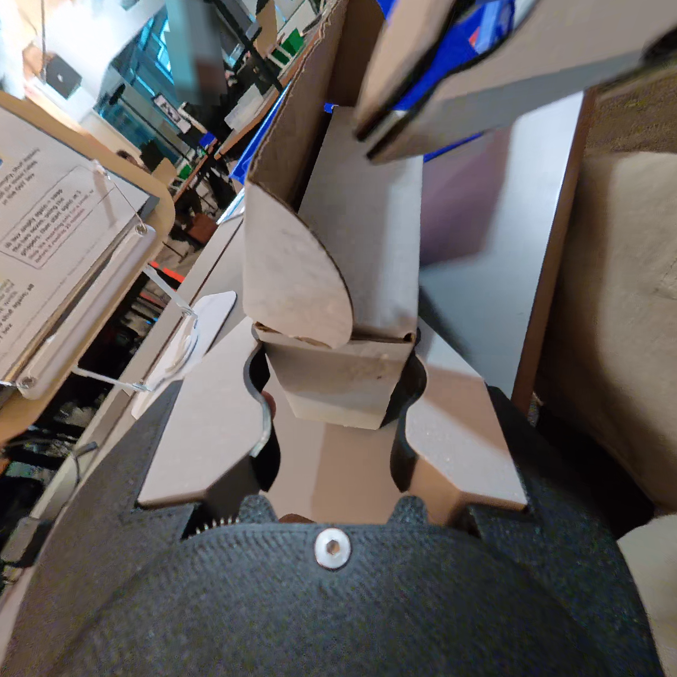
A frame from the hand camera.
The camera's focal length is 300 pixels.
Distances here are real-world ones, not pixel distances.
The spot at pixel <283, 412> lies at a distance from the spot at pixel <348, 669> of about twenty-two centimetres.
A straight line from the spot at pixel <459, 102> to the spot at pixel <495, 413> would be eight centimetres long.
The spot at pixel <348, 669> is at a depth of four centimetres.
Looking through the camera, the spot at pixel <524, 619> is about four centimetres away.
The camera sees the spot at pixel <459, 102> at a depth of eight centimetres.
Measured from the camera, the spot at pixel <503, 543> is five centimetres away.
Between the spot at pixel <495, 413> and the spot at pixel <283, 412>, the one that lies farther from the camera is the spot at pixel <283, 412>.
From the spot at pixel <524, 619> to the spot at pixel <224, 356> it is nine centimetres.
